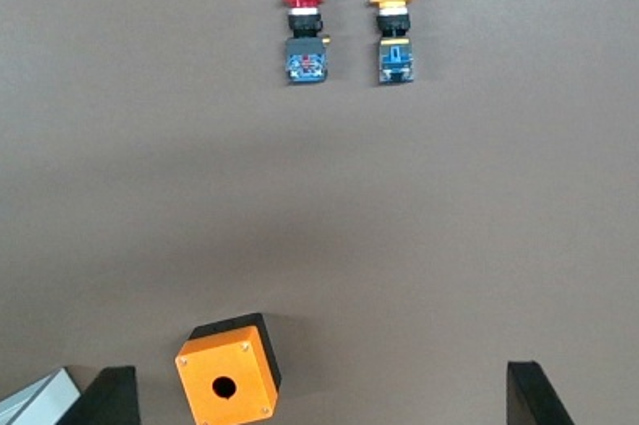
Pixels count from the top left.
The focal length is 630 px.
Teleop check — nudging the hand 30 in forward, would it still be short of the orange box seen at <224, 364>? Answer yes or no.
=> No
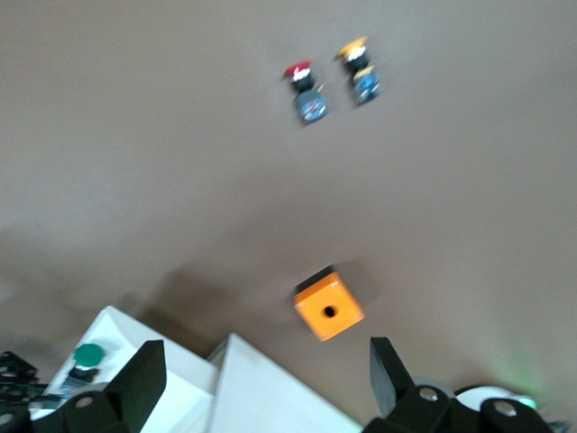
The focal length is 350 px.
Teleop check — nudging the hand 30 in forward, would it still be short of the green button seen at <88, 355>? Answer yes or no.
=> No
